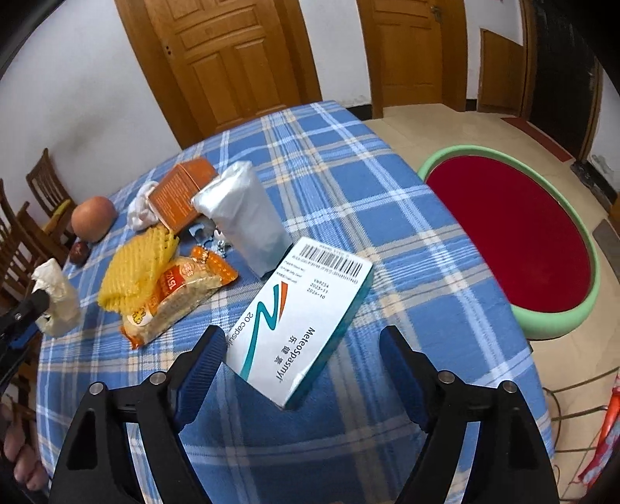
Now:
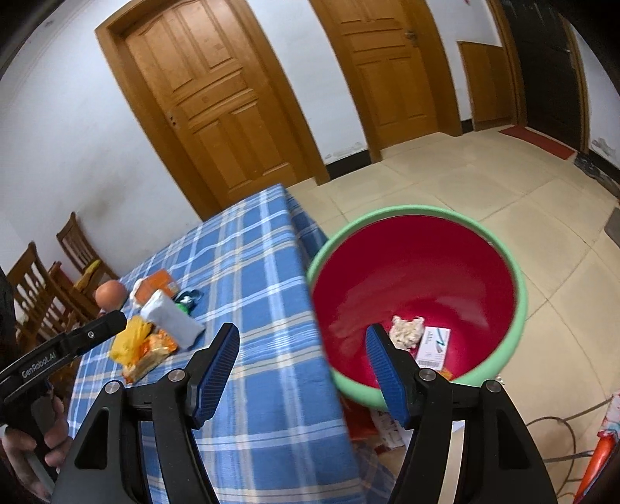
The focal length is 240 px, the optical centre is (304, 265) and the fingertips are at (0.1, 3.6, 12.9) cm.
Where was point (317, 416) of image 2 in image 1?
[513, 347]
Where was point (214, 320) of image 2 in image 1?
[308, 230]
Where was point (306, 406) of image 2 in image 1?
[500, 337]
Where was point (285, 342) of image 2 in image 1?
[448, 259]
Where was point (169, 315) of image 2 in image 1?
[253, 206]
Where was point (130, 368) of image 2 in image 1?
[141, 320]
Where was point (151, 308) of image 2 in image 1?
[228, 189]
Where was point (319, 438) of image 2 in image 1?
[520, 373]
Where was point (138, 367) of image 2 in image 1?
[157, 317]
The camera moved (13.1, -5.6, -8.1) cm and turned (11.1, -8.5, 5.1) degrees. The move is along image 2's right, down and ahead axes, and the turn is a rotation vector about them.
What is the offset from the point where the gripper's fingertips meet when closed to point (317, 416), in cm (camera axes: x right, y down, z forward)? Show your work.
Match in image 1: (513, 347)
Lens distortion: too large to triangulate
Depth by eye ≈ 14.6 cm
Right of the camera ≈ 0.9 cm
Down from the camera ≈ 10.7 cm
Offset = (right, down, depth) - fingertips = (0.9, 10.7, 14.6) - (0.1, 3.6, 12.9) = (0.8, 7.1, 1.7) cm
Between the fingers? no
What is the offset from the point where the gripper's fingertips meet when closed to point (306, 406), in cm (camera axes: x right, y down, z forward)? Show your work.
Match in image 1: (500, 337)
Lens distortion: too large to triangulate
Depth by eye ≈ 15.5 cm
Right of the camera ≈ 0.1 cm
Down from the camera ≈ 10.4 cm
Offset = (right, down, depth) - fingertips = (0.1, 10.4, 15.5) - (0.1, 3.6, 12.9) = (0.0, 6.8, 2.6) cm
Between the fingers? no
